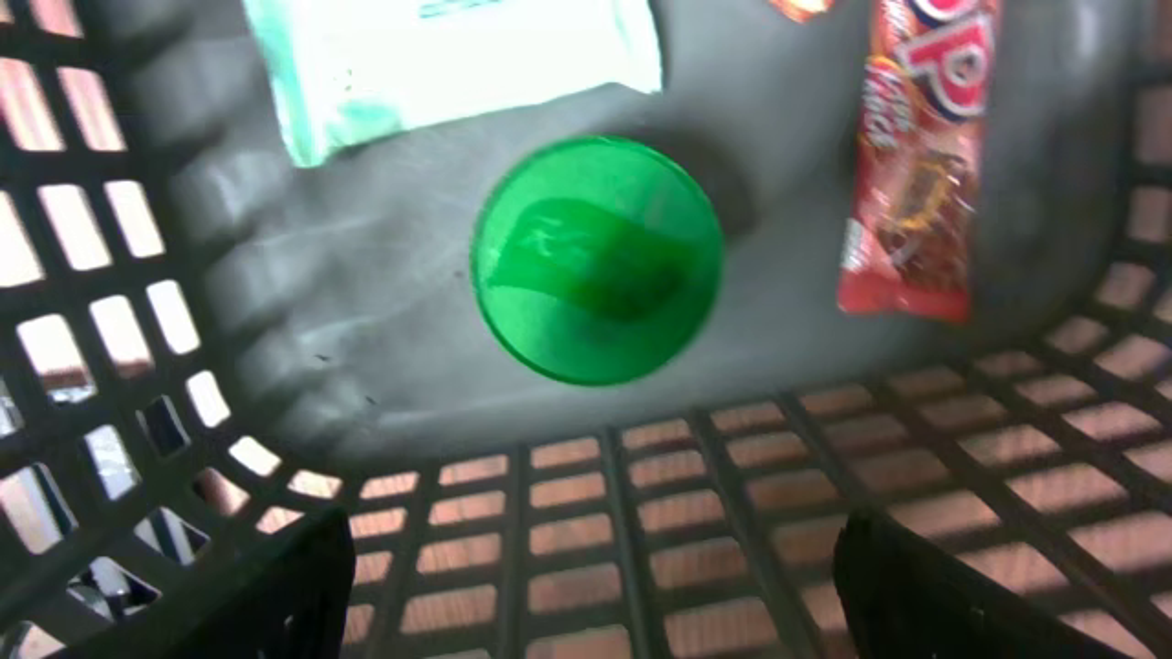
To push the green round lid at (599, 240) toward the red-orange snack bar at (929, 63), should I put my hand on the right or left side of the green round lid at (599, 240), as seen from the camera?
left
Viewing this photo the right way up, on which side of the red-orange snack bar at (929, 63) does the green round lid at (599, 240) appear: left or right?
left
